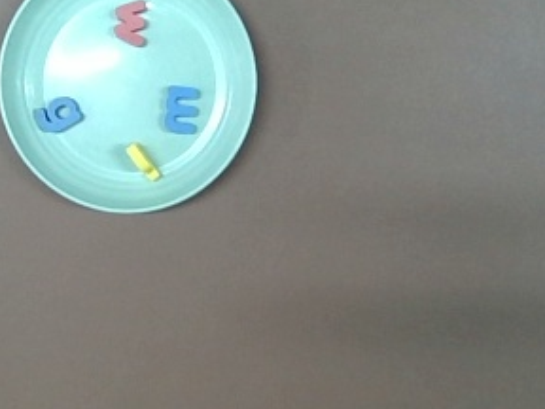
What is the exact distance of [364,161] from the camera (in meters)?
0.60

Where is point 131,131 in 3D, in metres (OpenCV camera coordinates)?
(-0.113, -0.058, 0.577)

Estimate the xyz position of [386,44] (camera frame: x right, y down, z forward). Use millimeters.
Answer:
(89, -126, 594)

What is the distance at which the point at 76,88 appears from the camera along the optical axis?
0.57 metres

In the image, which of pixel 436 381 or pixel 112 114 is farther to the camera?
pixel 436 381

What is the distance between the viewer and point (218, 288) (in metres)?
0.61

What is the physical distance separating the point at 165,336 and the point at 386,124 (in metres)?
0.25

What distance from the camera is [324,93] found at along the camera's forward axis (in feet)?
1.95

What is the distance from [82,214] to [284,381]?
0.22 metres

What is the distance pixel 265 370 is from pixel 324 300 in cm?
7.7

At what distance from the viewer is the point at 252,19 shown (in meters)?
0.58

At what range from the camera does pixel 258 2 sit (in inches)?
22.82

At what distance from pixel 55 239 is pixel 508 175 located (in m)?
0.37

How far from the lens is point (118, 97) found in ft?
1.88

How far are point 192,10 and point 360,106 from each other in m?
0.15

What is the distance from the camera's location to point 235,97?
57.4 cm

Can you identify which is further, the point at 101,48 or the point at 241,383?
the point at 241,383

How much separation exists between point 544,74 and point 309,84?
7.31 inches

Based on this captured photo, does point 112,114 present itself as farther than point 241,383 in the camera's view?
No

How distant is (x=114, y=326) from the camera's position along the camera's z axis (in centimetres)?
60.2

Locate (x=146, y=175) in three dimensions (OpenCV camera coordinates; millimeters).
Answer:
(-101, -23, 577)
